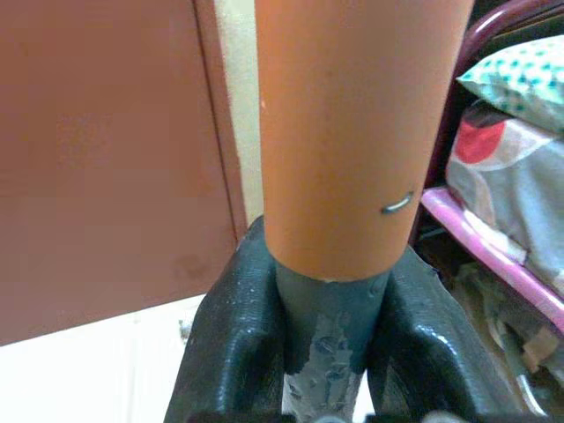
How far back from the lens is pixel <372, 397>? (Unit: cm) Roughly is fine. The depth is 7 centimetres.
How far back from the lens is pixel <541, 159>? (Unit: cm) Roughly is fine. The depth is 63 centimetres.
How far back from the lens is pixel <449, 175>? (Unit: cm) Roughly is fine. The depth is 85 centimetres.
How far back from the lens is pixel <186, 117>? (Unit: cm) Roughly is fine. The depth is 78 centimetres.
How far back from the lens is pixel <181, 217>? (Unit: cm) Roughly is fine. The depth is 92 centimetres.
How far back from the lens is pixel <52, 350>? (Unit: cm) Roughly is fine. The depth is 98 centimetres.
